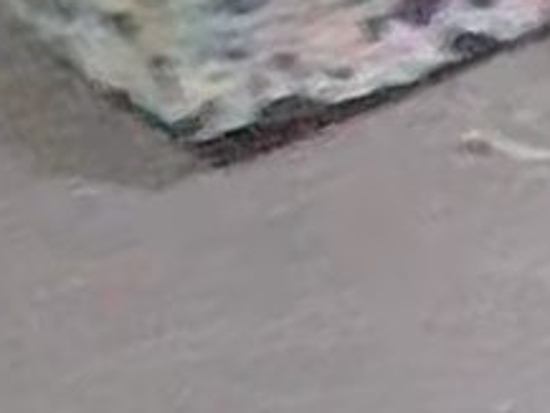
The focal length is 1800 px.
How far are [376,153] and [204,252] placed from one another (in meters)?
0.084

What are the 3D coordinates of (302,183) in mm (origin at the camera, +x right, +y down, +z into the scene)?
(10, -8, 638)

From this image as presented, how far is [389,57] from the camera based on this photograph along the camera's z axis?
65.9cm

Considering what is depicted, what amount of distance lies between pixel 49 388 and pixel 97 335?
0.082 feet

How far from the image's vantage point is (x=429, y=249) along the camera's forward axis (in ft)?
1.976

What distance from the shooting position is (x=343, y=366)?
1.835 feet

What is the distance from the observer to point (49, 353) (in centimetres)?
56.5

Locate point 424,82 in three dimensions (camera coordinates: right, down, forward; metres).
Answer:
(0.056, -0.046, 0.671)

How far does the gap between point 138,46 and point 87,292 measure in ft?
0.306

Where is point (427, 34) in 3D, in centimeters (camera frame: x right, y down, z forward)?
(5.6, -6.4, 66.4)

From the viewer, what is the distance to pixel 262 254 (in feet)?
1.973

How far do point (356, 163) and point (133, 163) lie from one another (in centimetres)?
8.0

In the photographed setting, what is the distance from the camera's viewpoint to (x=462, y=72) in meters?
0.677

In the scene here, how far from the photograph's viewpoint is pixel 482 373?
556 millimetres

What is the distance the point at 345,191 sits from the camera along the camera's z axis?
63.1 cm

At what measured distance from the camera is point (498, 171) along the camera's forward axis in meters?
0.641
